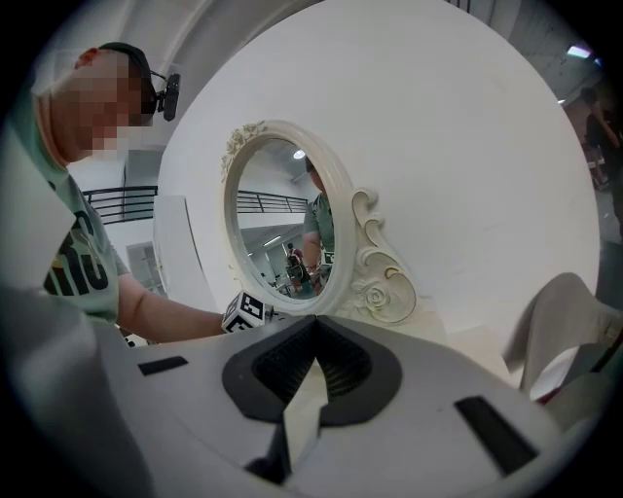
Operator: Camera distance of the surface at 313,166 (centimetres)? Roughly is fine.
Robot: The depth is 34 centimetres.
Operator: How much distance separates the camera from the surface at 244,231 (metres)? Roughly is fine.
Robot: That's 0.60 metres.
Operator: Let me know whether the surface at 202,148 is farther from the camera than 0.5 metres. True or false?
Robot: True
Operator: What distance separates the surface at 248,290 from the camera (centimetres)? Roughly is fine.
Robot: Estimated at 56 centimetres.
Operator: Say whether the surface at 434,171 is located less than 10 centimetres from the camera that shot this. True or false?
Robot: False
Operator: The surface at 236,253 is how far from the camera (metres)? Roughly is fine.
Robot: I'd estimate 0.57 metres.
